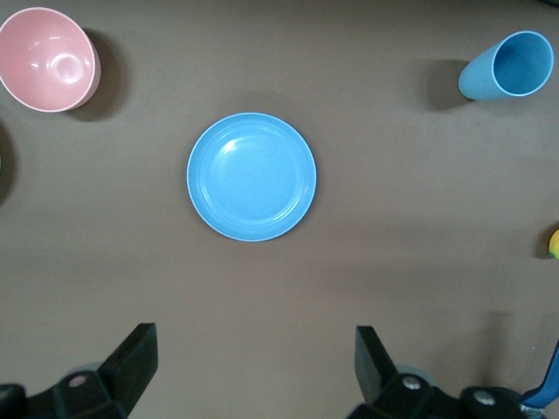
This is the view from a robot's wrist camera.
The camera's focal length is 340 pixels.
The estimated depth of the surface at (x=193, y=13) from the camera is 50.5 centimeters.
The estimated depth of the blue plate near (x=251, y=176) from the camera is 53.6 centimeters.
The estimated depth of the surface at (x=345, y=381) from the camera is 60.2 centimeters.
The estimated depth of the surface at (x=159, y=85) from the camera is 52.1 centimeters.
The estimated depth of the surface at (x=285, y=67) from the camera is 51.9 centimeters.
